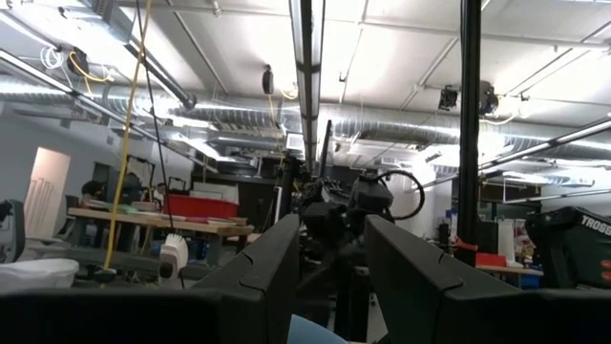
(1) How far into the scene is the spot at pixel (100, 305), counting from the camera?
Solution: 0.033 m
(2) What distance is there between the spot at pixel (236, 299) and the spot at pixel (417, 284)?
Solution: 0.043 m
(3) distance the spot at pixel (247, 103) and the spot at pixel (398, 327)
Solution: 4.150 m
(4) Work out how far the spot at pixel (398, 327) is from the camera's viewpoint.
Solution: 0.079 m
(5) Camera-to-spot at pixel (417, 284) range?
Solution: 0.068 m
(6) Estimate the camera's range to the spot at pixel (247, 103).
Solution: 4.032 m
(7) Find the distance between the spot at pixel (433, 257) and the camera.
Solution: 0.072 m
